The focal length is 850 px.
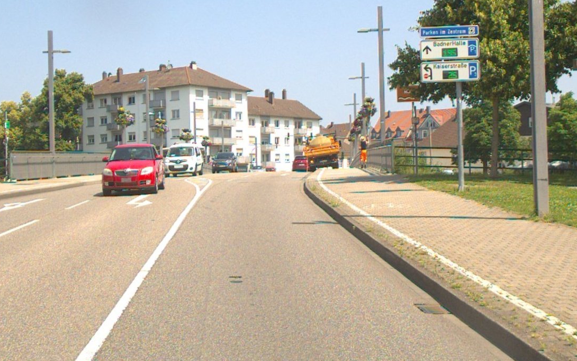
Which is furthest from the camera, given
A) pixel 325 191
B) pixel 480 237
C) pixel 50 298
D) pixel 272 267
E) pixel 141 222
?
pixel 325 191

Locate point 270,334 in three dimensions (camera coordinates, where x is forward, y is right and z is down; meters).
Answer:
(7.19, -0.15, 1.22)

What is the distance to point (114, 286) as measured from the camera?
9526 mm

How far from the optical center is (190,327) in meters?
7.53

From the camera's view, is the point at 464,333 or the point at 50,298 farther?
the point at 50,298

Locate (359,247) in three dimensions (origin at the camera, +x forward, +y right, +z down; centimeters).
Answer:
(1326, 108, 98)

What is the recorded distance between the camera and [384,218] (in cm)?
1613

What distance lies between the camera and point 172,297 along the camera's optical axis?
8.98m

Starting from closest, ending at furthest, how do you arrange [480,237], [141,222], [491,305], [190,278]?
[491,305] → [190,278] → [480,237] → [141,222]

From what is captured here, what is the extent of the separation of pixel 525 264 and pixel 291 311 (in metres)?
3.34

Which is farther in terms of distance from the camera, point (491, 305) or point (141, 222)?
point (141, 222)

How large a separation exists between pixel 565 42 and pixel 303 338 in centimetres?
2144

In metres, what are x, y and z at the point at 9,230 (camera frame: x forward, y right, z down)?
(15.95, -5.26, 0.91)

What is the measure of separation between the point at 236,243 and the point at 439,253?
12.1ft

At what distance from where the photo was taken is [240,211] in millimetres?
19363

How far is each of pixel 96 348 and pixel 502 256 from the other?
230 inches

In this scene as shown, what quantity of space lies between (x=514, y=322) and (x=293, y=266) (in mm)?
4242

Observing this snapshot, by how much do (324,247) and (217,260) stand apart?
2.24 meters

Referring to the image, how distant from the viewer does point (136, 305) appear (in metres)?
8.44

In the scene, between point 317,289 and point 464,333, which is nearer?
point 464,333

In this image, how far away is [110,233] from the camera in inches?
589

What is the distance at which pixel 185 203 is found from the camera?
2189 centimetres

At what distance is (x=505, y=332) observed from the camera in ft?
23.3
